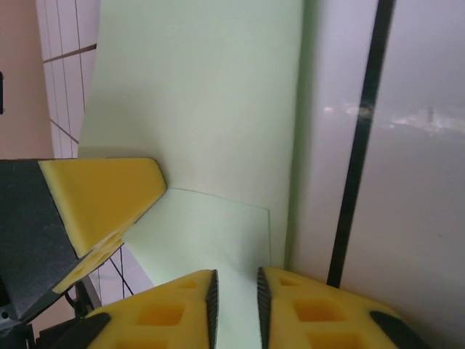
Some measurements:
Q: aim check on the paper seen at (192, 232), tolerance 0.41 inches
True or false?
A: False
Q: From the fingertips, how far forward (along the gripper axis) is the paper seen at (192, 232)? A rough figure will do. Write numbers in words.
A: Two inches
